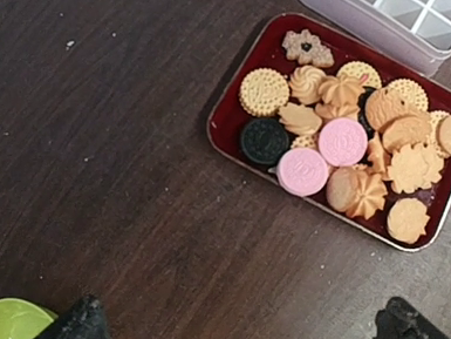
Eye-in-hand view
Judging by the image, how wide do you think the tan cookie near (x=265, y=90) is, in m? Approximately 0.049 m.
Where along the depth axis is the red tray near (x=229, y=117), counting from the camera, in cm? Its depth is about 37.6 cm.
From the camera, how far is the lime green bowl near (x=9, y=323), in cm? Depth: 30.1 cm.
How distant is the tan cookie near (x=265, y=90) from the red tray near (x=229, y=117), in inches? Roughly 1.7 in.
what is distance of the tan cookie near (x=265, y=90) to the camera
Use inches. It's roughly 14.9 in from the lens.
